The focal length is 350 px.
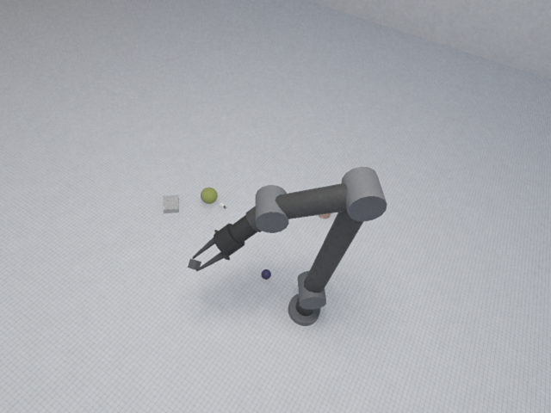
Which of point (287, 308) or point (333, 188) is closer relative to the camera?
point (333, 188)

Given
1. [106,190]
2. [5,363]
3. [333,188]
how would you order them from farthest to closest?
[106,190] → [5,363] → [333,188]

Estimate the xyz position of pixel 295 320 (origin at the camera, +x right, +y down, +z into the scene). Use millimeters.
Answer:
(78, 439, 1352)

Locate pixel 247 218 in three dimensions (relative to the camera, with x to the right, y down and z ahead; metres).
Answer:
(-0.082, 0.034, 1.026)

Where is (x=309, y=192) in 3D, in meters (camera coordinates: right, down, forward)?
(0.092, -0.038, 0.952)

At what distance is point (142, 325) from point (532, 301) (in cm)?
165.5

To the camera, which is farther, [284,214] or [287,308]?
[287,308]

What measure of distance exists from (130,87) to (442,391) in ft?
7.85

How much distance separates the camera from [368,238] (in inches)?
66.81

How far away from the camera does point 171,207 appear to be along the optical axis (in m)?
1.65

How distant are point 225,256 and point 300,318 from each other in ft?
1.53

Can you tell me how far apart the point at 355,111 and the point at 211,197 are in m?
1.31

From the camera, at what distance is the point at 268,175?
191.3cm

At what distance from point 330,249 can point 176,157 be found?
47.30 inches

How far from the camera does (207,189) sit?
66.52 inches

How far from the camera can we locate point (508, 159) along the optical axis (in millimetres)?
2271

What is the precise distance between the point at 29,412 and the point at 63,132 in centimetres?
142.9

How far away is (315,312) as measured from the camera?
1371mm

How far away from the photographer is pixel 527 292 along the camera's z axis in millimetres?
1593

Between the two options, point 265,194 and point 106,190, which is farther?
point 106,190

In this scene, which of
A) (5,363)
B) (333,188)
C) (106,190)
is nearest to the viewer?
(333,188)

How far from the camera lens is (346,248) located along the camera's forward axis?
40.68 inches

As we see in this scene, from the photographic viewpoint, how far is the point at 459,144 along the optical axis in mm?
2320
